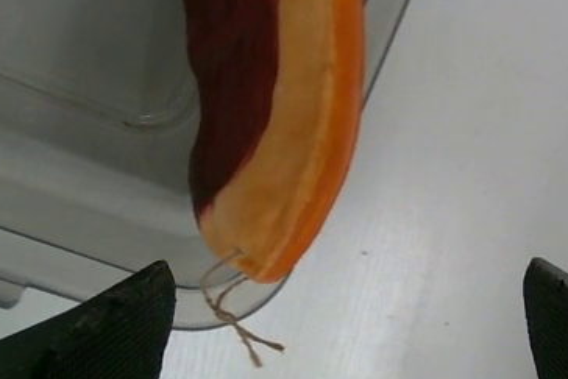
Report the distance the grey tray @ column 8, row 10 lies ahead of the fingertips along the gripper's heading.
16.8 centimeters in the pointing direction.

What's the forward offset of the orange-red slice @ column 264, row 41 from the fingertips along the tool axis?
Roughly 10.5 centimeters ahead of the tips.

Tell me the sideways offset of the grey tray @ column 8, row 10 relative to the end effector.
About 15.9 centimeters left.

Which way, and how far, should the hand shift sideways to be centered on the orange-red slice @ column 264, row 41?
Around 2.9 centimeters left.

